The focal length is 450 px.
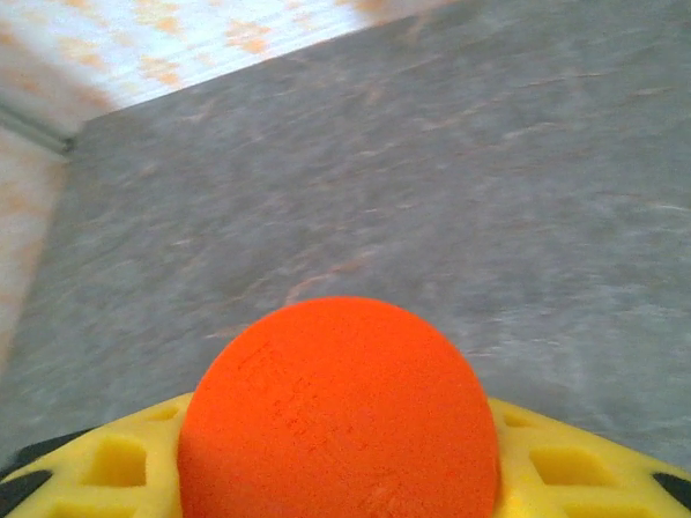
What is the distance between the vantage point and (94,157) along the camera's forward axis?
2.103ft

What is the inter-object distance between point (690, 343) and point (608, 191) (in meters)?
0.10

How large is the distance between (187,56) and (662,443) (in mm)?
569

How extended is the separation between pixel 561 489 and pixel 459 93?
36.3 centimetres

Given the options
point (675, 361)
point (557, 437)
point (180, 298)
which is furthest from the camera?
point (180, 298)

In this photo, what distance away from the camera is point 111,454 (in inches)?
2.78

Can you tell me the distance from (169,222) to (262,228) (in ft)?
0.46

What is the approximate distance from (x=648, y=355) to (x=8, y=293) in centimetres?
79.2

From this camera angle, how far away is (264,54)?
510 millimetres

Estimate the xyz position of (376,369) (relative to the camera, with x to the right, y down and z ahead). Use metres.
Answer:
(0.005, 0.017, 0.070)

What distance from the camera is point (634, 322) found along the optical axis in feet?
0.87

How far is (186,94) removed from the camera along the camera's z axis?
57.6 centimetres

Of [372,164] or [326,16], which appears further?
[326,16]

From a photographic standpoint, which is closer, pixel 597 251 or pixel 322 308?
pixel 322 308

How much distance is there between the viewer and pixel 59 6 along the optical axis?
0.48 metres

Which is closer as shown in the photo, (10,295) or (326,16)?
(326,16)

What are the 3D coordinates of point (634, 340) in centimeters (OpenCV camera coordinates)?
(17.0, 4.8, 26.3)

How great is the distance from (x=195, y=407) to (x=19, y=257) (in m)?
0.77

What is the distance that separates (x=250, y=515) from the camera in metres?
0.06

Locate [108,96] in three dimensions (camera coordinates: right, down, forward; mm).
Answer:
(-331, -227, 624)

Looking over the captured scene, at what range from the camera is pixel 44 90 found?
628 mm

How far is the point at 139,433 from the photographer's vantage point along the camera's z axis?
0.237 feet

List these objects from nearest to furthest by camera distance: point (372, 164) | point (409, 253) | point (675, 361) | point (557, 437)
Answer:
point (557, 437) → point (675, 361) → point (409, 253) → point (372, 164)
